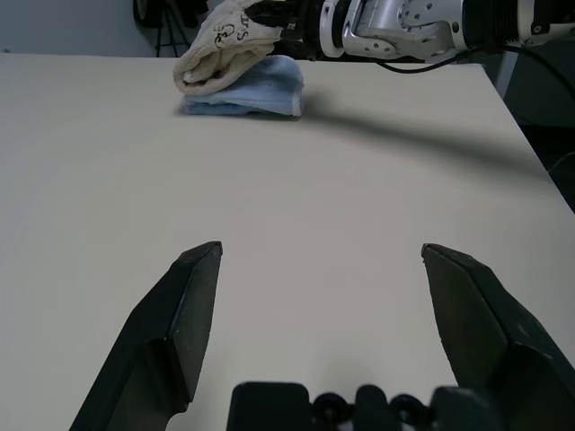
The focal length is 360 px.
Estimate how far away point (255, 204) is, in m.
0.33
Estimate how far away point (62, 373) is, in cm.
19.8
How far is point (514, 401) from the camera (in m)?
0.07
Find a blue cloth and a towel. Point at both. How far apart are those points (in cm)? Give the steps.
Blue cloth: pixel (247, 90), depth ≈ 50.7 cm
Towel: pixel (219, 44), depth ≈ 44.8 cm
Gap in the image plane ≈ 4.8 cm
Depth gap = 50.7 - 44.8 = 5.9 cm
Distance = sqrt(gap in the image plane^2 + depth gap^2) = sqrt(4.8^2 + 5.9^2) = 7.6 cm
